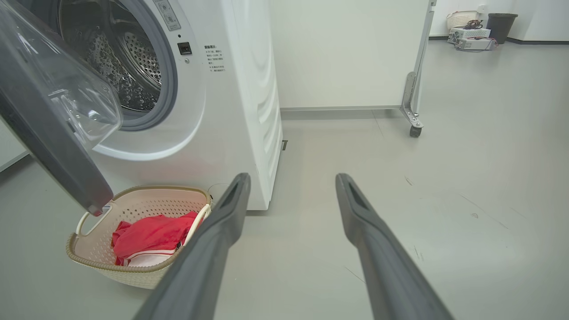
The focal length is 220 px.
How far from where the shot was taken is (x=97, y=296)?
518mm

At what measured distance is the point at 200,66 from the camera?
1.386 ft

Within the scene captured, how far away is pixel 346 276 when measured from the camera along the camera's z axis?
499 mm

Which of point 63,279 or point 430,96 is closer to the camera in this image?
point 63,279

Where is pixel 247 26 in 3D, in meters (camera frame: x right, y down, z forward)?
(-0.076, -0.335, 0.476)

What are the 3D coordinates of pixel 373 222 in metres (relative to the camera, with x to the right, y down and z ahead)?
(0.033, 0.016, 0.079)

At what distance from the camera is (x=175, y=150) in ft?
1.769

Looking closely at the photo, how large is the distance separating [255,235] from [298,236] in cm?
12.3

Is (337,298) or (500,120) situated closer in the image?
(337,298)

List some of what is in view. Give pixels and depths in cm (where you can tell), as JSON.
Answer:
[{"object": "dark bin", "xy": [502, 22], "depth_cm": 221.2}, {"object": "steel drum", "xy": [120, 58]}, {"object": "washing machine", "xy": [231, 110], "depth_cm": 46.5}, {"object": "cream basket", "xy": [134, 274], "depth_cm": 44.8}]

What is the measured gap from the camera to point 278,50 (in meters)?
0.948

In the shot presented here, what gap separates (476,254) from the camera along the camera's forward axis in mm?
480

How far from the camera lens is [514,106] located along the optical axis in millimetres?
1018

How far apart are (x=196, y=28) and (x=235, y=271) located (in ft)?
1.729

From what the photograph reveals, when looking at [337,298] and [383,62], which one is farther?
[383,62]

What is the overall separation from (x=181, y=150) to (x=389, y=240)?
1.815ft

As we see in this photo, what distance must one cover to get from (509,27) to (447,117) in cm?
245.3

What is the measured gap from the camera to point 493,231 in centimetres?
51.5
